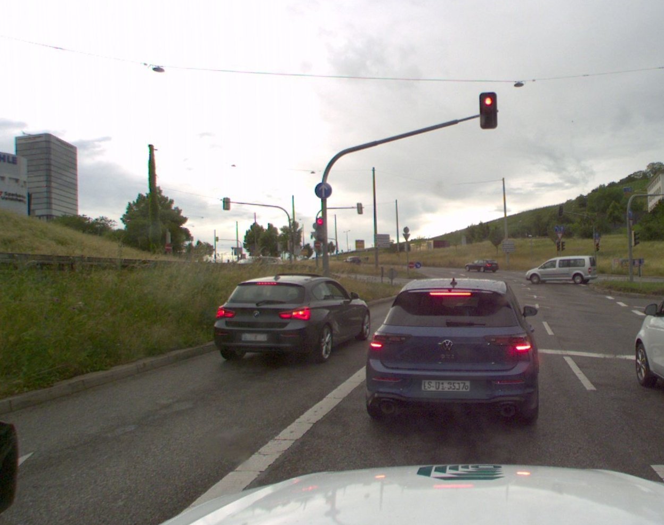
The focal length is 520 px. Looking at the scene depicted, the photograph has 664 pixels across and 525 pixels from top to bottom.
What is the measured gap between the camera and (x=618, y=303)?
62.8ft

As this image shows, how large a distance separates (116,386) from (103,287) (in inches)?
98.3

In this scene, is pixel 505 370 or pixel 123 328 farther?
pixel 123 328

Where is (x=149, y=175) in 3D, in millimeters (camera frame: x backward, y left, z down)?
(-50708, 15246, -7530)

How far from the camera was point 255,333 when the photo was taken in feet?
27.9

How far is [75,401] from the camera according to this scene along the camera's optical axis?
22.6 ft

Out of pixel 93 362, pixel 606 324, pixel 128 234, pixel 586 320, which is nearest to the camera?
pixel 93 362

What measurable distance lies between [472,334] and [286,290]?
4485 mm

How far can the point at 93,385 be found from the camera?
765cm

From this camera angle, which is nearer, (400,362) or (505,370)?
(505,370)

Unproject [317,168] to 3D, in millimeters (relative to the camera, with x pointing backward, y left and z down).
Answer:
(-18684, 323, -3222)

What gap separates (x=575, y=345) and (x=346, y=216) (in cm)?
1053

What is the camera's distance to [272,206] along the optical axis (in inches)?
1750

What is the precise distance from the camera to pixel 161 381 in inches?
312

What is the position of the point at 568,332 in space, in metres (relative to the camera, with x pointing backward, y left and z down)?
(-11.84, -5.87, 1.71)

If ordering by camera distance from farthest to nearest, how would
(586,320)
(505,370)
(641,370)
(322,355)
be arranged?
(586,320)
(322,355)
(641,370)
(505,370)

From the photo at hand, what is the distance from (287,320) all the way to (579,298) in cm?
1787

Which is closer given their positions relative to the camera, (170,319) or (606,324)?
(170,319)

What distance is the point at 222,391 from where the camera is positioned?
698 centimetres

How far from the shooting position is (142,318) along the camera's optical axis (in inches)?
395

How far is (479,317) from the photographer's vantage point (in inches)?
188

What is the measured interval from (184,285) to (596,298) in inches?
698

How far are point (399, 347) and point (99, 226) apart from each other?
75.1 metres
